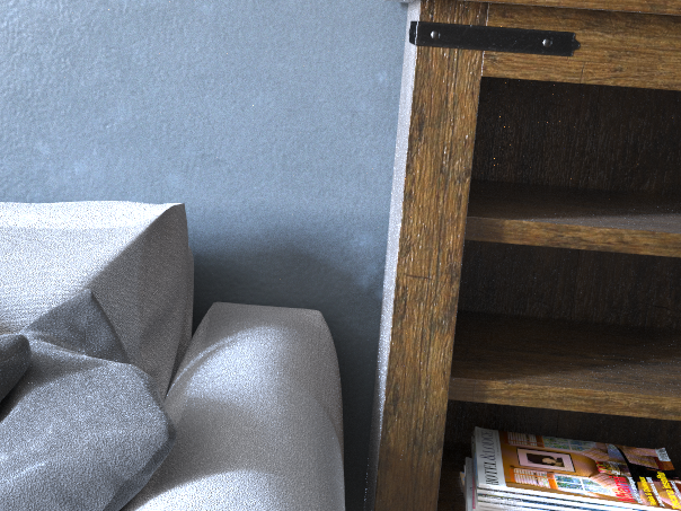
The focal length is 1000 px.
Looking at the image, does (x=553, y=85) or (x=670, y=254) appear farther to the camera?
(x=553, y=85)

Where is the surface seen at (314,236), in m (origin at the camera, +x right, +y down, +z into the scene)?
(-0.05, -0.03, 1.78)

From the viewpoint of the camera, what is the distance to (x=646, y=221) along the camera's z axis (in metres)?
1.44

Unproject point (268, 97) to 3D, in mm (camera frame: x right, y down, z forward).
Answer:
(-125, -275, 1729)

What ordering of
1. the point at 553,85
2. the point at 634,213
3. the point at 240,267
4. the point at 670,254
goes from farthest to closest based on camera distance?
the point at 240,267 > the point at 553,85 > the point at 634,213 > the point at 670,254

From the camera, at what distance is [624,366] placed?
1.54m

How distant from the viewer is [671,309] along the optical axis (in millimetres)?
1753

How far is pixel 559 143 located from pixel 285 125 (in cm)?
47

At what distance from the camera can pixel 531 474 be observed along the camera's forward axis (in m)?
1.53

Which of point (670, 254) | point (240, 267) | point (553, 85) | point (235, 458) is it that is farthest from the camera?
point (240, 267)

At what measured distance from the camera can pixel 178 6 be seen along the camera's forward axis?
170cm

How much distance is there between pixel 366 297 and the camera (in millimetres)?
1808

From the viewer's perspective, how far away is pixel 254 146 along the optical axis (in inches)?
68.9

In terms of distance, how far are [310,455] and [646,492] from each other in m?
0.56

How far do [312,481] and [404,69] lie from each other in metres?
0.74

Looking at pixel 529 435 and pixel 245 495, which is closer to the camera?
pixel 245 495

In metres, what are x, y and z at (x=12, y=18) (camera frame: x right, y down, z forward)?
(-0.57, -0.41, 1.71)

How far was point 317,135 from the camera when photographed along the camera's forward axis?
5.72 ft

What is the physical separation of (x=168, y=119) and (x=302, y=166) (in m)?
0.25

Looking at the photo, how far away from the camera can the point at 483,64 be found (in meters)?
1.29

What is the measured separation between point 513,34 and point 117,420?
68 cm

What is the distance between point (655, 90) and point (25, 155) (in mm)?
1094

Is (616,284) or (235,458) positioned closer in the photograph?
(235,458)
